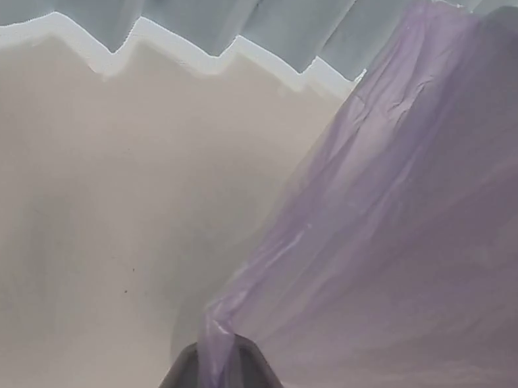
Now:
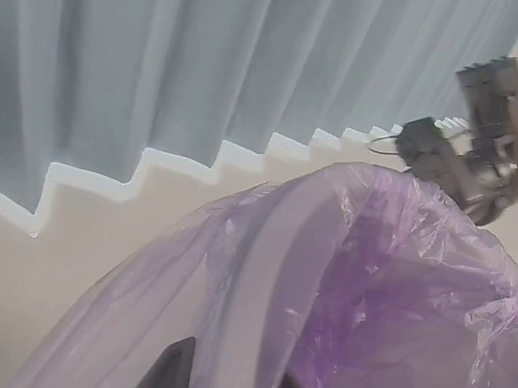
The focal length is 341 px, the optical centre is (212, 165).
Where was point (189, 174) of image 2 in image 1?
[274, 74]
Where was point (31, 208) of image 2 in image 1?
[111, 48]
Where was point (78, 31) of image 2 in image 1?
out of view
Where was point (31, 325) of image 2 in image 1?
[81, 160]
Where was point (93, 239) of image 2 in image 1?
[168, 99]
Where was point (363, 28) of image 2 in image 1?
out of view
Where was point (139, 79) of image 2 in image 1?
out of view
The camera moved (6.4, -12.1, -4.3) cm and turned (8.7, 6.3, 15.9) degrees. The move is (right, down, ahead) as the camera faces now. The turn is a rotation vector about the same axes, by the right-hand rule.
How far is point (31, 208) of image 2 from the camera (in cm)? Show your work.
Same point in image 1: (111, 48)
Lens distortion: too large to triangulate
Depth by eye ~ 52.8 cm
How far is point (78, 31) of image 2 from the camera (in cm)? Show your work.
Same point in image 1: out of view, so can't triangulate
Depth by eye ~ 49.1 cm
